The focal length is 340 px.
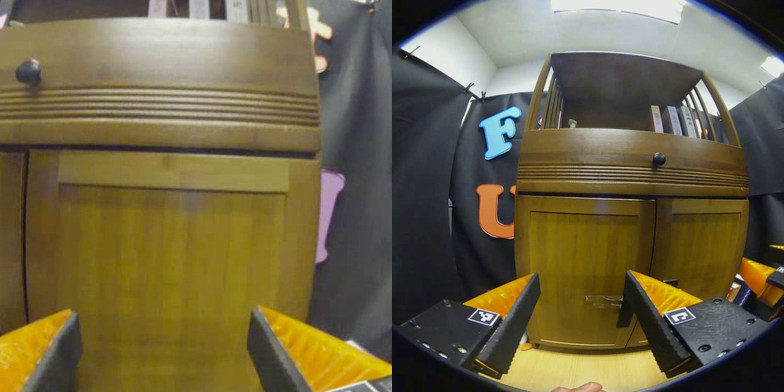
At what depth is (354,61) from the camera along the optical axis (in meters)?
0.97

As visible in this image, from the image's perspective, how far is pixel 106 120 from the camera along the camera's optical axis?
0.29 m

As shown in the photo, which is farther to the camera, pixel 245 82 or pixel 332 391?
pixel 245 82

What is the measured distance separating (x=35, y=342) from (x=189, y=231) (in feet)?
0.62

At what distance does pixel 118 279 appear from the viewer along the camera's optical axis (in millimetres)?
284

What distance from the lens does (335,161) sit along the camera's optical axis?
951 millimetres

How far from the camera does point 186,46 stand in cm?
29.9

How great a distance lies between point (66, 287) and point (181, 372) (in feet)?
0.49

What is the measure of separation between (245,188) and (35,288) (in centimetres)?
22.0

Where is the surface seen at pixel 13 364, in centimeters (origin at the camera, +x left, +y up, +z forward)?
(6.0, -6.6, 8.8)

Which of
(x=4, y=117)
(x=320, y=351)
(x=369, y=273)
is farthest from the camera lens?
(x=369, y=273)

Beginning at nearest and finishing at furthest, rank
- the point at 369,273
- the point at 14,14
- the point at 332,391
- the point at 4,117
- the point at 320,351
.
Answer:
the point at 332,391 → the point at 320,351 → the point at 4,117 → the point at 14,14 → the point at 369,273

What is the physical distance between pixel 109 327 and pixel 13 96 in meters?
0.27

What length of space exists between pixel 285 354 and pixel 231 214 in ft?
0.63

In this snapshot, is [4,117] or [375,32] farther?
[375,32]

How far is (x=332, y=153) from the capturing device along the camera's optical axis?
94.8 centimetres

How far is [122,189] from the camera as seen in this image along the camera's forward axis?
284 millimetres

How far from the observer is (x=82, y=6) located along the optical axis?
2.140 ft

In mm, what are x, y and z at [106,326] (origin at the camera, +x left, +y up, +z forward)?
(80, -139, 285)

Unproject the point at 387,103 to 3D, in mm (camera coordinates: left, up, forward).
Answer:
(-645, 339, 953)

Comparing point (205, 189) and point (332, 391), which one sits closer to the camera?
point (332, 391)

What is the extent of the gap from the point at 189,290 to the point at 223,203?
0.09 m

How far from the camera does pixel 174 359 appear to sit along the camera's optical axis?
29.0 cm
